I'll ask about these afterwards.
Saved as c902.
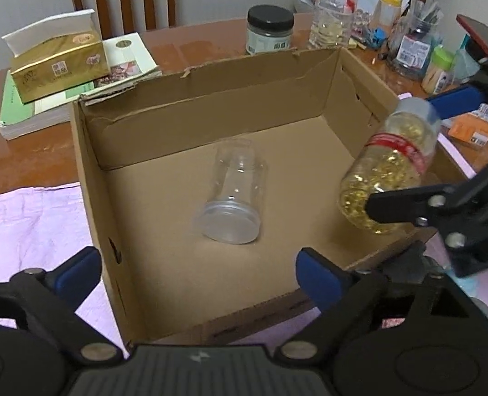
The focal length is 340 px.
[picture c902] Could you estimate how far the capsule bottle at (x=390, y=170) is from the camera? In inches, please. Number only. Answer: 6.8
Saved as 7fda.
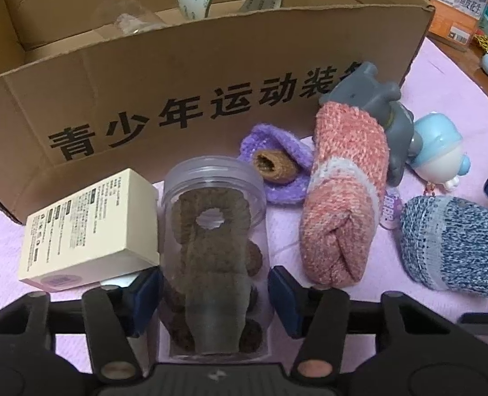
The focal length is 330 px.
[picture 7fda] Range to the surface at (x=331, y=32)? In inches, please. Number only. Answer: 6.0
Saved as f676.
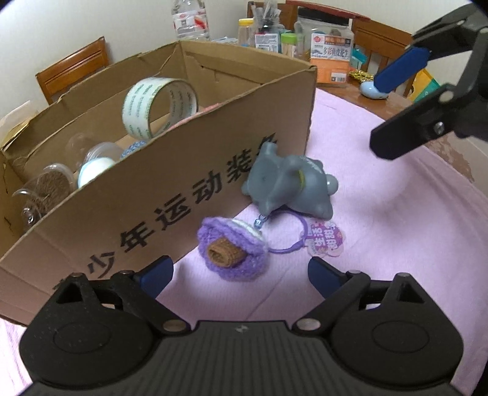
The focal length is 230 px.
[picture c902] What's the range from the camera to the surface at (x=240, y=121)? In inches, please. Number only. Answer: 14.8
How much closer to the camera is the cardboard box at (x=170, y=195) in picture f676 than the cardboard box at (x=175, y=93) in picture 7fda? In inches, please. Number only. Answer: 0.9
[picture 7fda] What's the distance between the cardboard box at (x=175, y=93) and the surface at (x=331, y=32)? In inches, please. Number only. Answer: 3.4
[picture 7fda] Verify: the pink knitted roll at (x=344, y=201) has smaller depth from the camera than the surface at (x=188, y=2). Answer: Yes
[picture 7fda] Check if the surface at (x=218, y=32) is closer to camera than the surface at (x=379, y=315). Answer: No
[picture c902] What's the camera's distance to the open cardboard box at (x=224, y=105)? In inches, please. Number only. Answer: 13.7
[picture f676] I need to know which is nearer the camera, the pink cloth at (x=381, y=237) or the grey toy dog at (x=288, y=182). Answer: grey toy dog
